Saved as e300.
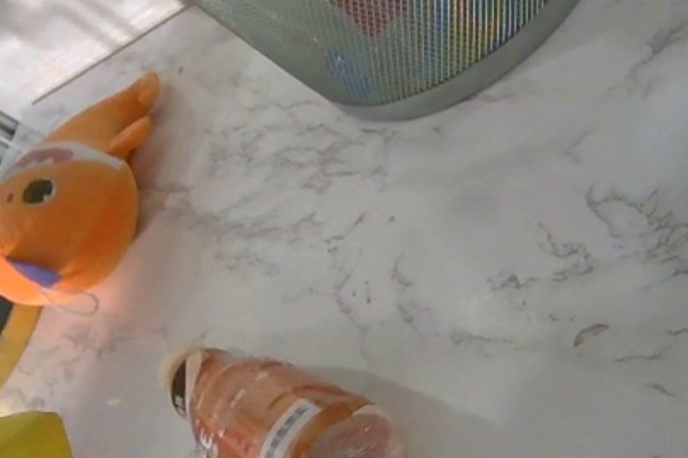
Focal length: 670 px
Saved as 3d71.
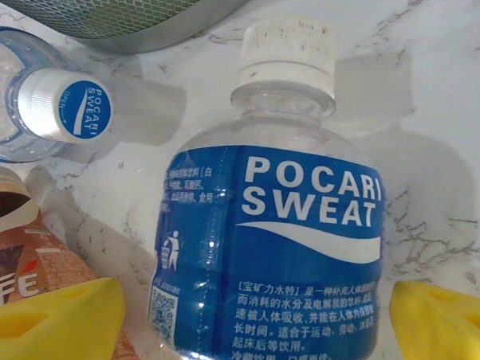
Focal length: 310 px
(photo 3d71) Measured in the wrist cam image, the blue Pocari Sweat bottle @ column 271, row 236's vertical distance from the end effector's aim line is 3.4 centimetres up.
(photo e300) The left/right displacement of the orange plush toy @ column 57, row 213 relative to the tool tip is 22.4 centimetres to the left.
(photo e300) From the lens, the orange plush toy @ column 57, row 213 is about 43.2 centimetres away.
